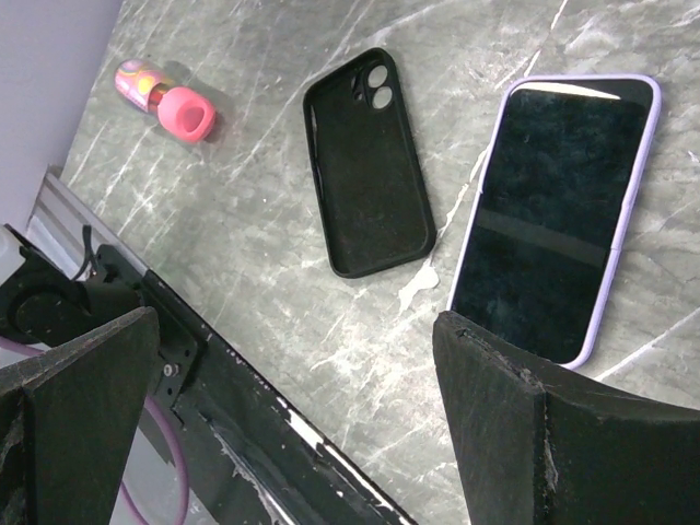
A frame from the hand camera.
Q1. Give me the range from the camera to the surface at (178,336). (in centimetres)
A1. Relative to the camera, the surface at (178,336) sits at a depth of 41 centimetres.

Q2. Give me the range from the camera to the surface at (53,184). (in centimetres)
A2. Relative to the camera, the surface at (53,184) sits at a depth of 59 centimetres.

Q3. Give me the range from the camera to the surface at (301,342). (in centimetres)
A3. Relative to the camera, the surface at (301,342) sits at a depth of 35 centimetres.

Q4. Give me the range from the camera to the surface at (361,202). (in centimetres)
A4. Relative to the camera, the surface at (361,202) sits at a depth of 33 centimetres.

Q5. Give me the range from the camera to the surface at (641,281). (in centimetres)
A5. Relative to the camera, the surface at (641,281) sits at a depth of 24 centimetres.

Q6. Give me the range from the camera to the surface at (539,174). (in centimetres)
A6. Relative to the camera, the surface at (539,174) sits at a depth of 26 centimetres.

